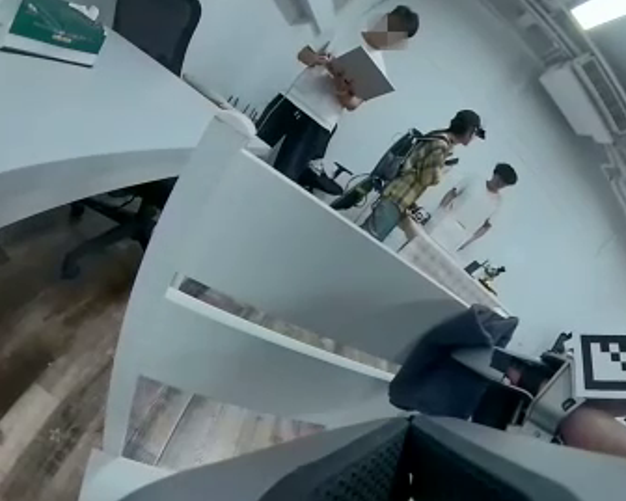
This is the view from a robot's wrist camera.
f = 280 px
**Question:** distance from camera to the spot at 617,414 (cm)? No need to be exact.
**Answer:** 11 centimeters

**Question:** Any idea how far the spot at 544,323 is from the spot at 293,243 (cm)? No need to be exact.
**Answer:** 443 centimeters

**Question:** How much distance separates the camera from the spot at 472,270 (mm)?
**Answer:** 1611 millimeters

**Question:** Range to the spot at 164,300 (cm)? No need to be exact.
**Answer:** 22 centimeters

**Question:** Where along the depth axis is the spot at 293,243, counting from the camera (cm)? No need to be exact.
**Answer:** 21 centimeters

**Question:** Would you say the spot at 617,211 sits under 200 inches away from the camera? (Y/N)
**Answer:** Y

